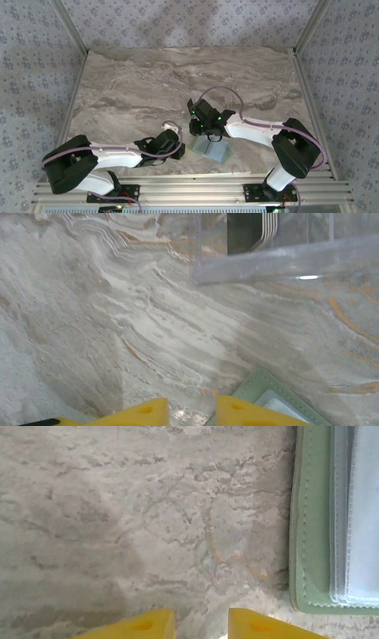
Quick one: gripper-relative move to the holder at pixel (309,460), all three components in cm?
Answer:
Move the gripper 3.8 centimeters to the right, 3.0 centimeters up and 4.8 centimeters forward.
